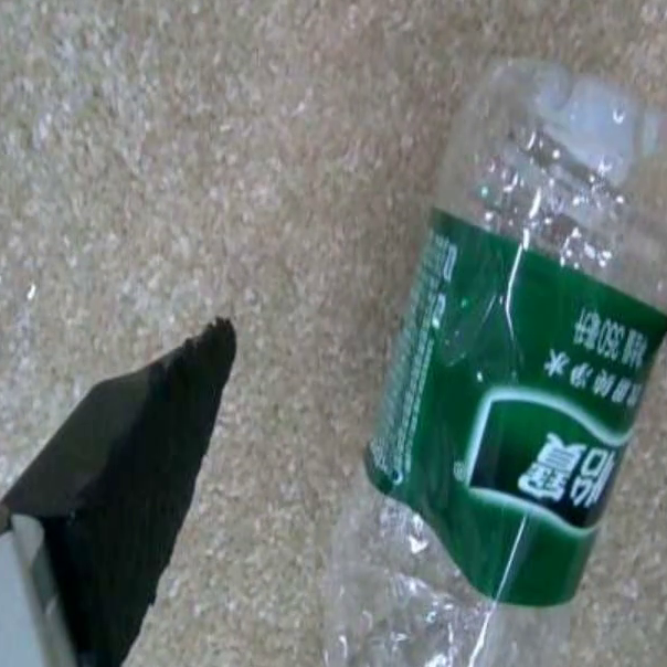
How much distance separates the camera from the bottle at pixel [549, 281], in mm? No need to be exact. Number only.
112
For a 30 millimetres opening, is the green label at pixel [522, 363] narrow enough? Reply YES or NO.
NO
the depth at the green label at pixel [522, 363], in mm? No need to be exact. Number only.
113
